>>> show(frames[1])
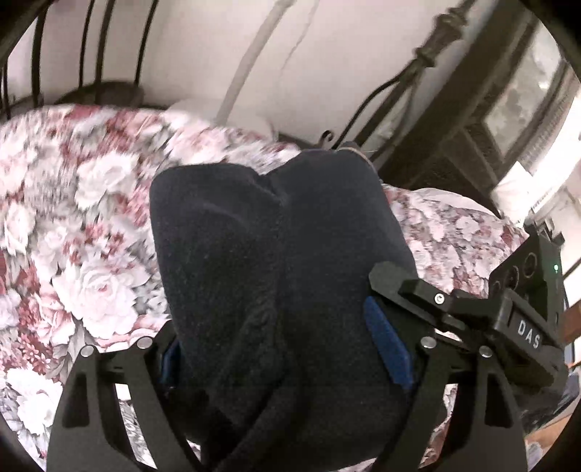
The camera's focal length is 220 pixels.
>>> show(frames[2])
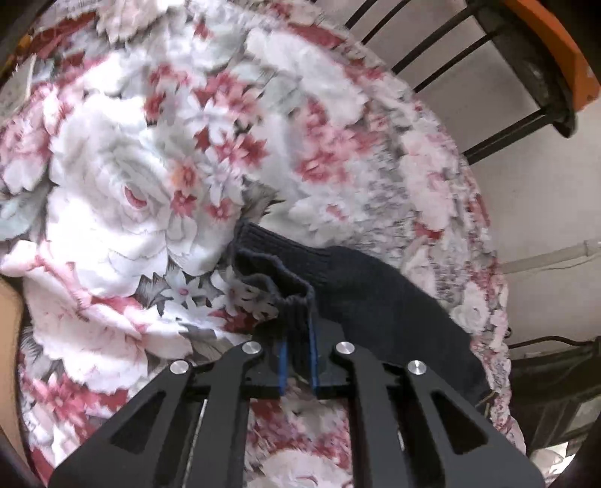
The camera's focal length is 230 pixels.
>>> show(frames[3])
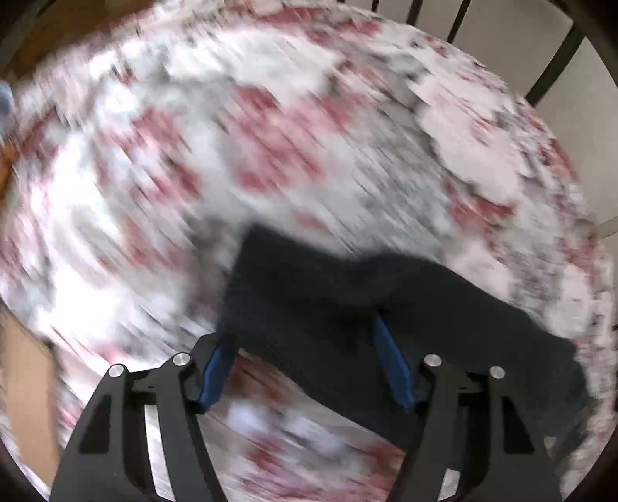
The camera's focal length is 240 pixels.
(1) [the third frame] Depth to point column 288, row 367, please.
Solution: 10.2 cm
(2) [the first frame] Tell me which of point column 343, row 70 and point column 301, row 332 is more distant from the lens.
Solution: point column 343, row 70
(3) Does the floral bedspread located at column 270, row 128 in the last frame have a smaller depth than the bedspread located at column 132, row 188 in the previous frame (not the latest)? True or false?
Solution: false
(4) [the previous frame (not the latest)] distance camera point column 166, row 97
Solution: 7.6 cm
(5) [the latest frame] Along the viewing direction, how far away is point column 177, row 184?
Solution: 10.3 cm
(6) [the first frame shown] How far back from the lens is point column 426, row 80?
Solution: 57.6 cm
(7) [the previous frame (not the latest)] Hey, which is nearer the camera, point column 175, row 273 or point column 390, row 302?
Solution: point column 175, row 273
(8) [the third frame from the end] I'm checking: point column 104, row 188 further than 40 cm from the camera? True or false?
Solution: false
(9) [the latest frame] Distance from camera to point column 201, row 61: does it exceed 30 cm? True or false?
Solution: false
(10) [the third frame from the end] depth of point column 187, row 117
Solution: 30.0 cm
